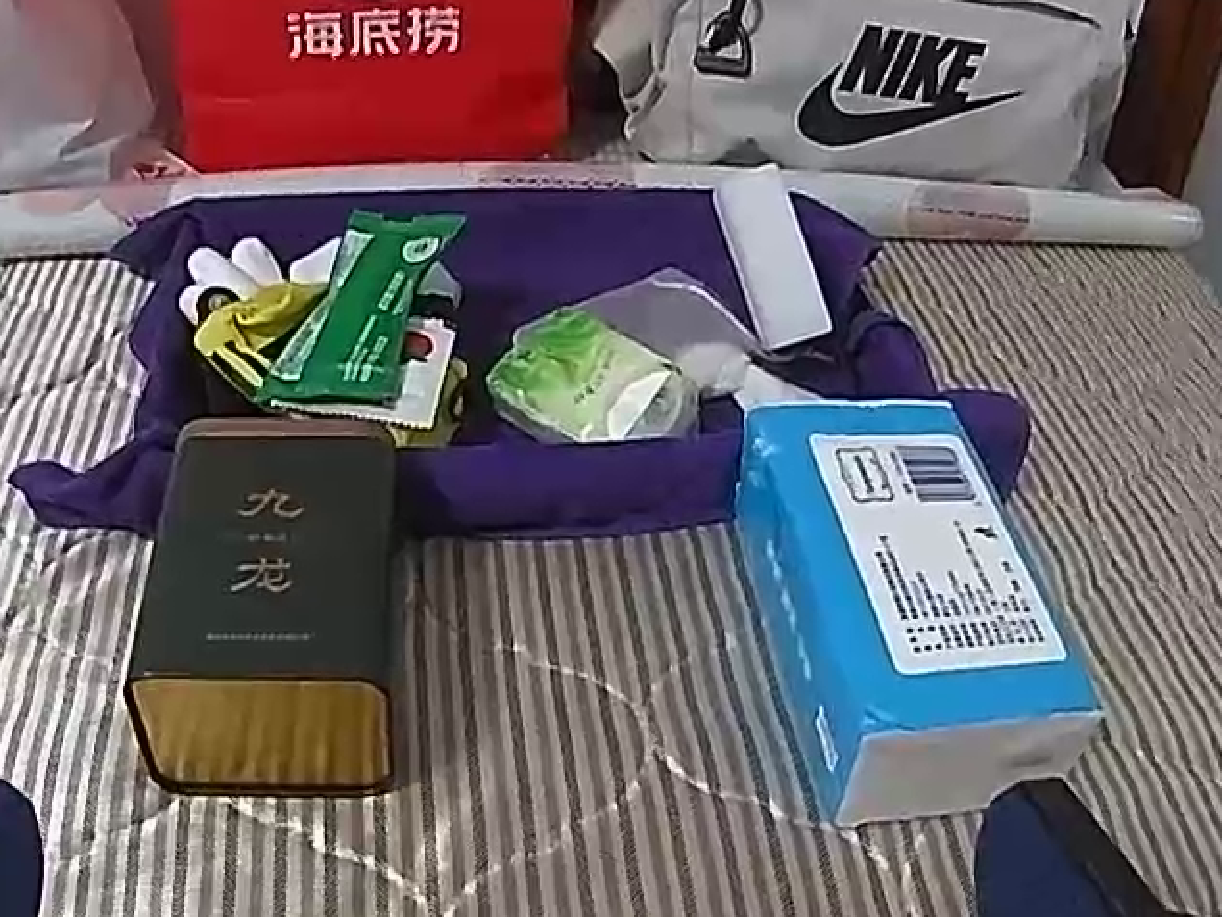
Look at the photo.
Operator: Scanning the image column by column from right to left, which do you reach first, the grey Nike pouch or the green sachet at (367, 306)?
Robot: The grey Nike pouch.
Operator: For which would a laser rangefinder at the camera measure a shorter light flight time: the blue tissue pack at (915, 614) or the grey Nike pouch?
Robot: The blue tissue pack.
Operator: If an outpainting tool extended the scene outward past the green sachet at (367, 306), away from the pale green pack at (588, 373), which border would grow, right or left?
Robot: Left.
Operator: Listing the pale green pack at (588, 373) and the grey Nike pouch by position from left to right, someone accidentally reversed the order. Which ended up first, the grey Nike pouch or the pale green pack at (588, 373)?
Robot: The grey Nike pouch.
